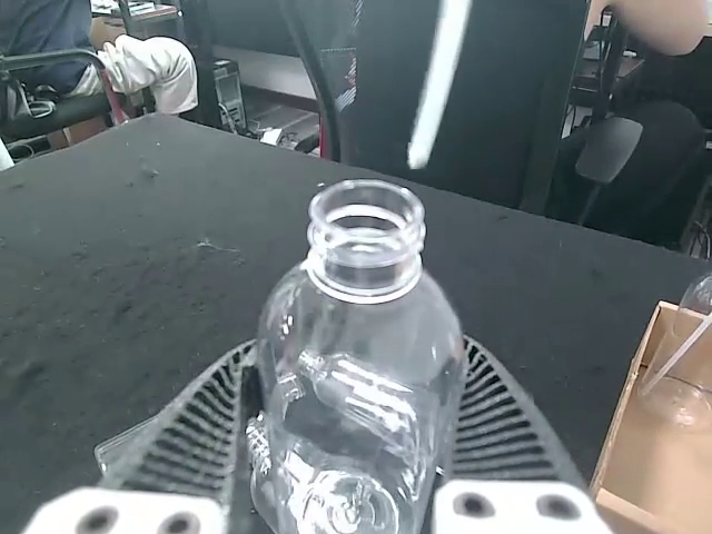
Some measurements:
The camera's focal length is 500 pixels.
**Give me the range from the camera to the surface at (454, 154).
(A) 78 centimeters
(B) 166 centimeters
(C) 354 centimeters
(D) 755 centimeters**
A

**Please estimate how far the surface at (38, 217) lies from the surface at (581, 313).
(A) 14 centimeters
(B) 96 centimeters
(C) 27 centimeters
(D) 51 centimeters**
D

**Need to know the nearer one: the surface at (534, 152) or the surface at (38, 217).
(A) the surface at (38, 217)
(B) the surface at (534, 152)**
A

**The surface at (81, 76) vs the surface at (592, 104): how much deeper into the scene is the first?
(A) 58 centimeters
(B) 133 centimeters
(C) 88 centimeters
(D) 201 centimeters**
A

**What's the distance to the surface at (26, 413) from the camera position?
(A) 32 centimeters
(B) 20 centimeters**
A

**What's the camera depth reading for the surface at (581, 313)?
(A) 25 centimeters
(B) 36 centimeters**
B

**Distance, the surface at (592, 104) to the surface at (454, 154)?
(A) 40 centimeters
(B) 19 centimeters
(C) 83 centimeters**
A

